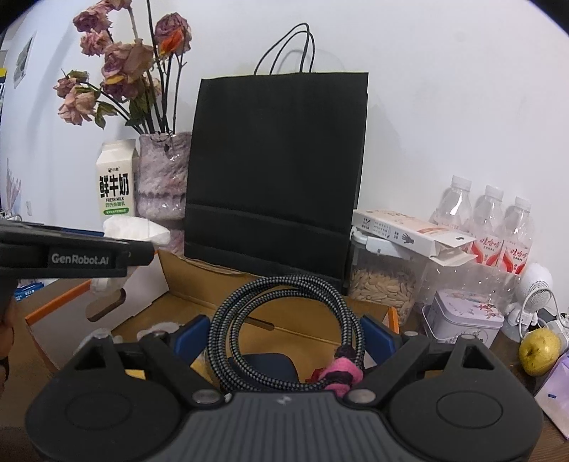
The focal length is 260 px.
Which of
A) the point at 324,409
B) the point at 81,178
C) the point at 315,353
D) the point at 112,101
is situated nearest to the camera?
the point at 324,409

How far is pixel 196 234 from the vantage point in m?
0.406

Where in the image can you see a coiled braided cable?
(288, 313)

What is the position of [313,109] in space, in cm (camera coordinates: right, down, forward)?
(3.3, -17.8, 28.6)

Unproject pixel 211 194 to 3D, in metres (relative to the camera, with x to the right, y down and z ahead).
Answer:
(-0.110, -0.092, 0.377)

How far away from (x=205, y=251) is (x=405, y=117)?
387 mm

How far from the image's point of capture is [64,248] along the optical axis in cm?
8.9

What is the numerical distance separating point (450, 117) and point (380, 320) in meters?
0.333

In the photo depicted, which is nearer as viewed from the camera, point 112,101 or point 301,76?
point 301,76

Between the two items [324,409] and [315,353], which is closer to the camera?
[324,409]

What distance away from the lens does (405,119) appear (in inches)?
13.63

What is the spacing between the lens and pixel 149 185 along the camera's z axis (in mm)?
389

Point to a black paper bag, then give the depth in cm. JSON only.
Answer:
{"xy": [277, 170], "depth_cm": 33.1}

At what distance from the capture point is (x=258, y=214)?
1.184 ft

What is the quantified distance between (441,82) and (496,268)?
1.015ft

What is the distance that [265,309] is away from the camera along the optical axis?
1.084 feet

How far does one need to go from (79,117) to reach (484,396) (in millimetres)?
542

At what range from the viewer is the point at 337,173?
30.0 cm

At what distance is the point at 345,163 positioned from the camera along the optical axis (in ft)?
0.954
